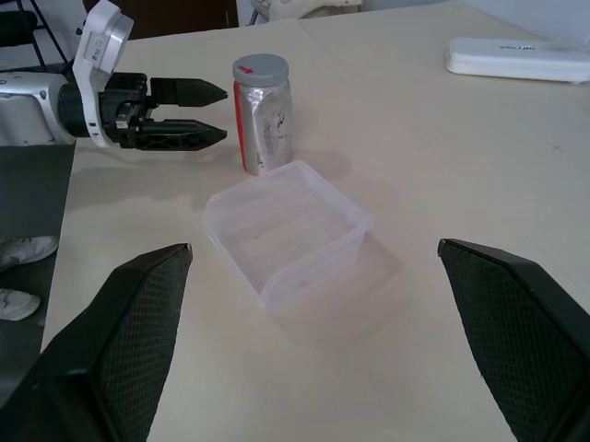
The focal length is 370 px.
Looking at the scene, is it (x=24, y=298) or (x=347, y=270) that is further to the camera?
(x=24, y=298)

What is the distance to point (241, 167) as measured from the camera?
412 millimetres

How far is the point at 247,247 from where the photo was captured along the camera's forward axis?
32.7 cm

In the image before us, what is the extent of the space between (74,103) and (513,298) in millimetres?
357

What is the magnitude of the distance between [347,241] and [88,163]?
32.4 centimetres

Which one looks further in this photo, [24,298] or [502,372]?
[24,298]

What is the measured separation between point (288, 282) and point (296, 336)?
41 mm

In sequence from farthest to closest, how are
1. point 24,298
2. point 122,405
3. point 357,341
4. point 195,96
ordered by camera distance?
point 24,298 > point 195,96 > point 357,341 > point 122,405

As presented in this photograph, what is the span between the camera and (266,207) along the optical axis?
14.32 inches

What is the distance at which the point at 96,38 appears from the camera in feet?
0.911

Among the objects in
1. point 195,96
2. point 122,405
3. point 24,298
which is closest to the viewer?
point 122,405

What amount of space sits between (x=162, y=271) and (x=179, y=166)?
13.99 inches

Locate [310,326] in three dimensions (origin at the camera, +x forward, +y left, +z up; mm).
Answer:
(272, -14, -80)

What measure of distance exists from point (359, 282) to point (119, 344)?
25.7 cm

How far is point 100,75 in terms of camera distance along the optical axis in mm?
305

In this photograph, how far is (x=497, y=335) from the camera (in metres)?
0.075

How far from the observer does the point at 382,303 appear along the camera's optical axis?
0.940 feet

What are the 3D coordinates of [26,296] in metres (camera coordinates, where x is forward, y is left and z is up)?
(1.018, 0.753, -0.220)

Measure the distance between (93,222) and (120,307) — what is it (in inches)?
13.14

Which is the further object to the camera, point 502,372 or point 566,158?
point 566,158

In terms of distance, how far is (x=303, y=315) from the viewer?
0.916 feet

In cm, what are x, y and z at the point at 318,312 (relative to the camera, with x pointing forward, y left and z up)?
(28.1, -2.1, -7.2)

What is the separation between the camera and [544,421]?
62 mm
